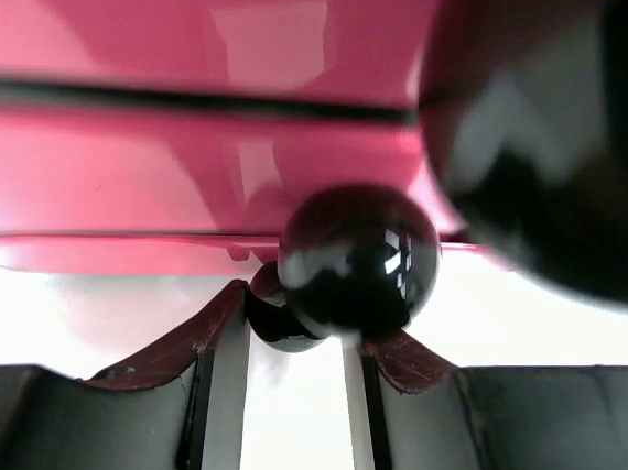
farther from lens, pixel [293, 454] or the round black drawer knob near [359, 262]:
Pixel [293, 454]
camera distance difference pixel [453, 272] vs pixel [372, 412]:
114 mm
camera depth of pixel [441, 343]:
179 mm
camera range to pixel [450, 323]:
182 mm
distance the round black drawer knob near [359, 262] to pixel [450, 323]:
111 mm
depth to pixel [246, 468]:
149 mm
